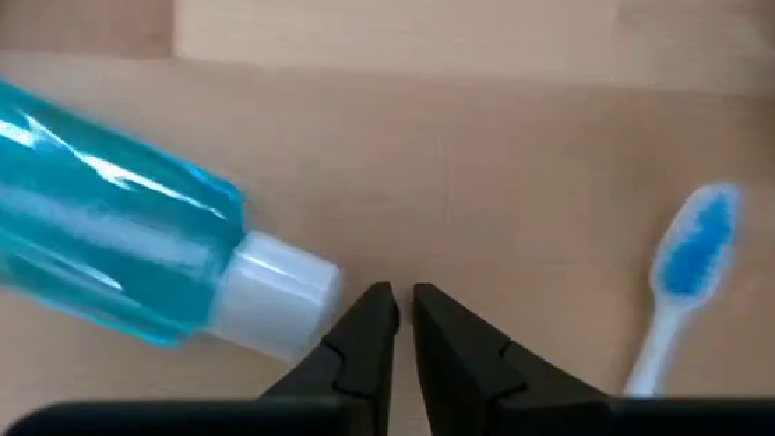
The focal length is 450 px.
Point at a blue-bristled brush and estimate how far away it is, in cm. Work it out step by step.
Pixel: (679, 285)
Edge pixels: (624, 385), (733, 184)
Size in pixels = sqrt((733 - 624)^2 + (385 - 184)^2) = 229 px
Physical size ≈ 6.1 cm
Distance = focal length * physical size / size in pixels = 450 * 6.1 / 229 = 12.0 cm
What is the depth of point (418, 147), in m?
0.11
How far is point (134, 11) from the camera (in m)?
0.10
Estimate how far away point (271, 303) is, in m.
0.10
